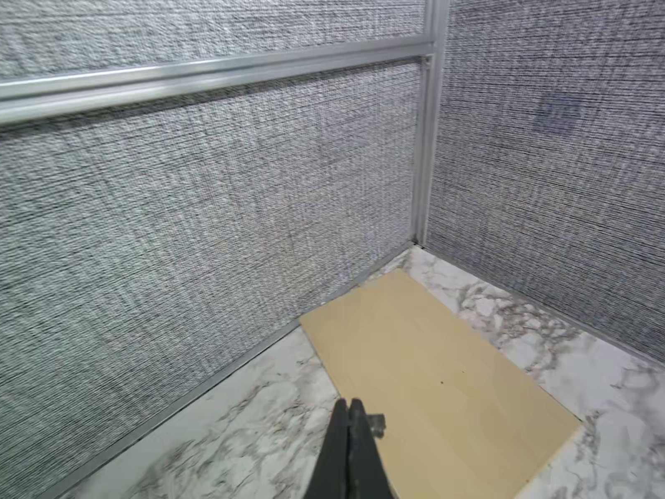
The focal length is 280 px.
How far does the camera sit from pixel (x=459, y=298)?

628 millimetres.

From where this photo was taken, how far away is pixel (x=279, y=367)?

539 millimetres.

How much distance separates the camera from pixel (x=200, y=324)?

521 millimetres.

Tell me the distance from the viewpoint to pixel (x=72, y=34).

297 millimetres.

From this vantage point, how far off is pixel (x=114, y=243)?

394 millimetres.

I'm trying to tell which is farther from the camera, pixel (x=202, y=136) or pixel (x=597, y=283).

Pixel (x=597, y=283).

